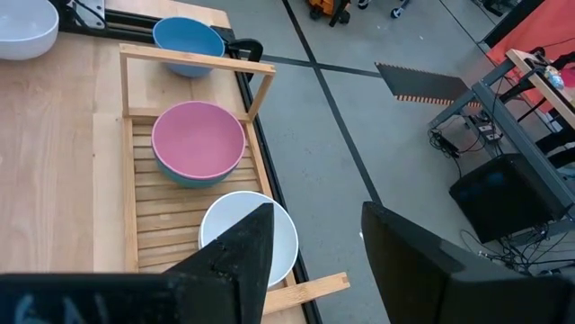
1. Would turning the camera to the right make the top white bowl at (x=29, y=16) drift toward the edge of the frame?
yes
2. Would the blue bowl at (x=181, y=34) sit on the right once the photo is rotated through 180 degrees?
yes
